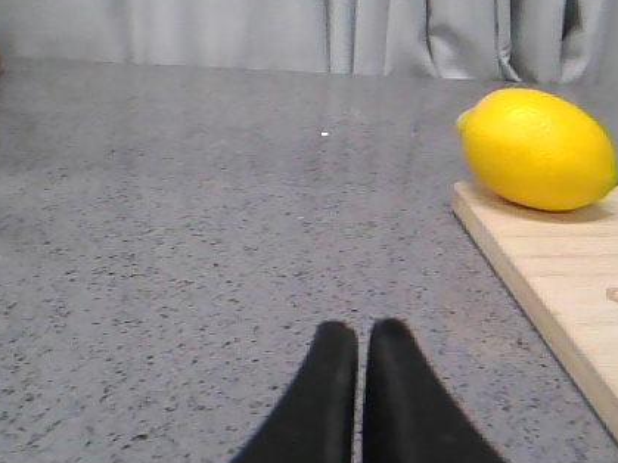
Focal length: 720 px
Does the camera see point (518, 267) at a greater distance than point (74, 373)? yes
I'd like the distance from the camera to point (27, 282). Measure in mm. Roughly is fine. 349 mm
Can you estimate how far point (515, 320) is from point (348, 249)? Measure in mm. Roughly is fine. 97 mm
Check whether the distance from the camera to point (515, 320) is below 100 mm. no
Give me the range from the camera to point (539, 311). Measure in mm. Roughly is fine. 322 mm
